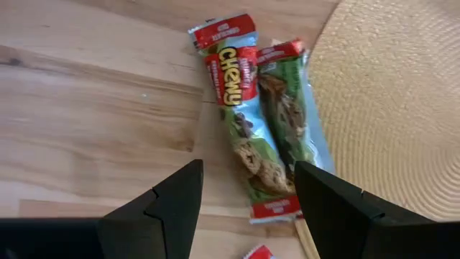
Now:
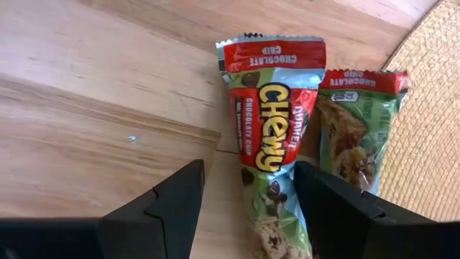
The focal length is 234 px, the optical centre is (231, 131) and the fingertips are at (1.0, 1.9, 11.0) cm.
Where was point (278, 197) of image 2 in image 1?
[243, 120]
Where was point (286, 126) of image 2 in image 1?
[239, 73]
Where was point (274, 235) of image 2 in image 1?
[250, 153]
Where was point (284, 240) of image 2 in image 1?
[257, 156]
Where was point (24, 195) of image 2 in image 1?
[79, 137]
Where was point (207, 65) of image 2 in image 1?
[187, 43]
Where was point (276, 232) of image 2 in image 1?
[250, 151]
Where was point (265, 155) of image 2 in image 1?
[228, 94]
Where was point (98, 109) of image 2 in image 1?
[122, 78]
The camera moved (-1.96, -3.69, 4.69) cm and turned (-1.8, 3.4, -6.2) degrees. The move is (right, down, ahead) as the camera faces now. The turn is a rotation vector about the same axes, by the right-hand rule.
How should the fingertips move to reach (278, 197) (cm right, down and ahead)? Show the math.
Same point in image 1: (243, 120)
Lens distortion: small
With the camera's turn undone = (243, 120) rotated by (1.8, -3.4, 6.2) degrees = (231, 113)
Shift in y = 113 - 197 = -84 px
Pixels from centre = 113 - 131 = -18 px
Depth = (focal length * move down - pixels from centre * move ahead) / shift = (234 * (-3.69) - (-18) * 4.69) / (-84) = (-863.46 - (-84.42)) / (-84) = -779.04 / (-84) = 9.3 cm
Right of the camera = (x - centre x) * depth / focal length = (278 - 231) * 9.3 / 234 = 1.9 cm
Down from the camera = (y - centre y) * depth / focal length = (197 - 131) * 9.3 / 234 = 2.6 cm
Offset = (right, down, depth) - fingertips = (1.9, 2.6, 9.3) - (1.0, 1.9, 11.0) = (0.9, 0.7, -1.7) cm
Between the fingers? yes
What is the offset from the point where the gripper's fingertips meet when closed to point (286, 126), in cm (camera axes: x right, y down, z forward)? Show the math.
Same point in image 1: (239, 73)
Lens distortion: small
With the camera's turn undone = (239, 73) rotated by (1.8, -3.4, 6.2) degrees = (232, 66)
Shift in y = 66 - 126 = -60 px
Pixels from centre = 66 - 131 = -65 px
Depth = (focal length * move down - pixels from centre * move ahead) / shift = (234 * (-3.69) - (-65) * 4.69) / (-60) = (-863.46 - (-304.85)) / (-60) = -558.61 / (-60) = 9.3 cm
Right of the camera = (x - centre x) * depth / focal length = (286 - 231) * 9.3 / 234 = 2.2 cm
Down from the camera = (y - centre y) * depth / focal length = (126 - 131) * 9.3 / 234 = -0.2 cm
Offset = (right, down, depth) - fingertips = (2.2, -0.2, 9.3) - (1.0, 1.9, 11.0) = (1.2, -2.1, -1.7) cm
Between the fingers? no
